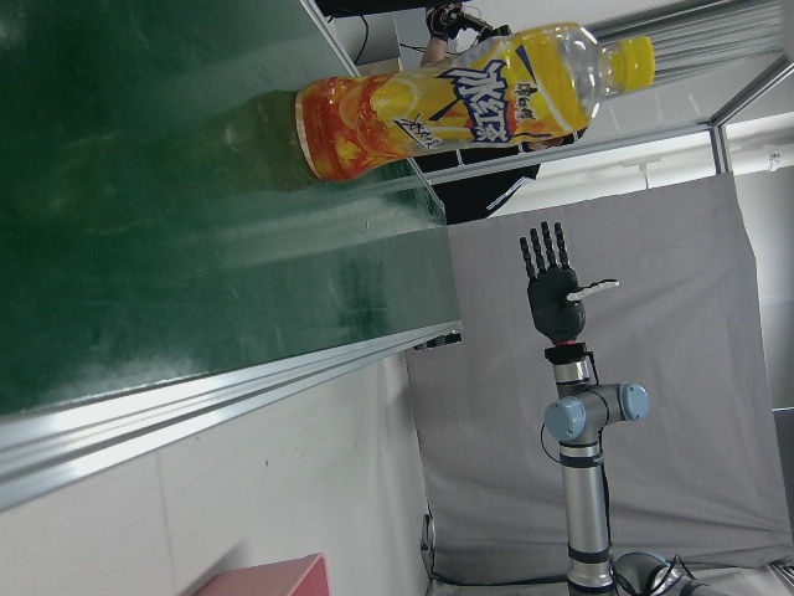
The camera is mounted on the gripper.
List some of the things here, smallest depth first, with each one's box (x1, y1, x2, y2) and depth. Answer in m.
yellow iced tea bottle: [295, 24, 655, 180], 0.325 m
gray curtain: [408, 175, 794, 585], 1.483 m

